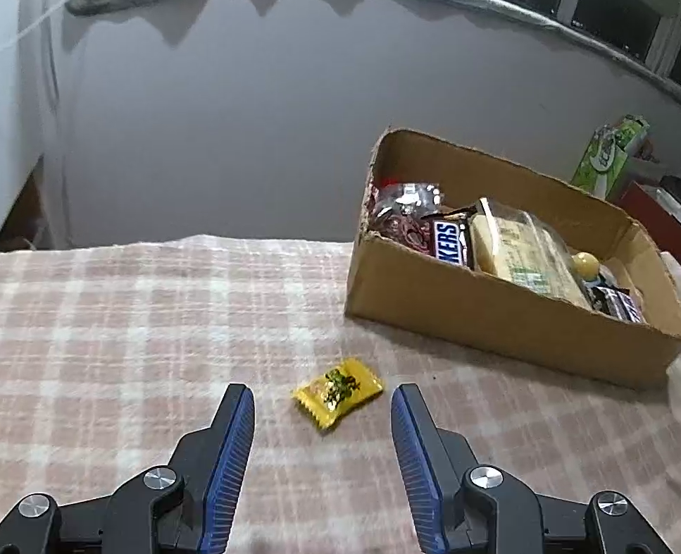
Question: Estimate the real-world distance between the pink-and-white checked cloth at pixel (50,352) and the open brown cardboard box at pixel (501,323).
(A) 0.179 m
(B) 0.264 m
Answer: B

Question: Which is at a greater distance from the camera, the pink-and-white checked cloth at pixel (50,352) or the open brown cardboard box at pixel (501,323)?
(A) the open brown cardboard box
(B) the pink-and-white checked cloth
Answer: A

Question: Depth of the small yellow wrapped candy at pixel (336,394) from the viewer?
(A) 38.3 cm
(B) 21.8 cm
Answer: B

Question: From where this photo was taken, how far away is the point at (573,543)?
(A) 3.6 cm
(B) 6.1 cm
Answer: B

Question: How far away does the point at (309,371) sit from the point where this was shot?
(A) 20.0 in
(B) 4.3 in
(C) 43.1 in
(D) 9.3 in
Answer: D

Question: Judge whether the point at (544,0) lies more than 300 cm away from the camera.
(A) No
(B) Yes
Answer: A

